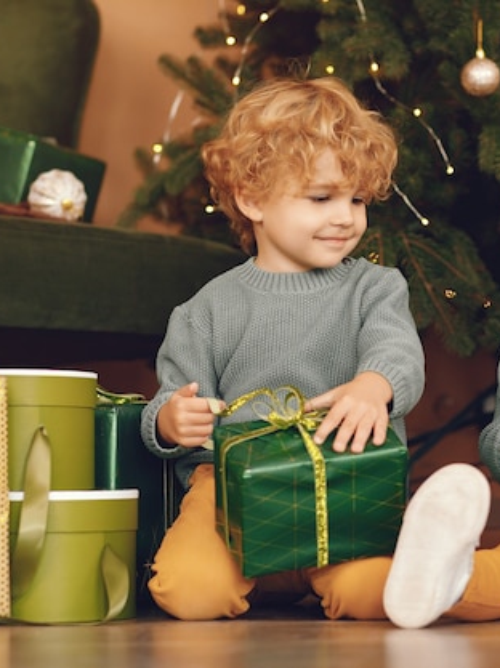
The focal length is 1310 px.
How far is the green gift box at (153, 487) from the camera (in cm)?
177.2
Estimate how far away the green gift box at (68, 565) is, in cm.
154.0
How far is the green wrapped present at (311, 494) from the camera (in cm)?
148.9
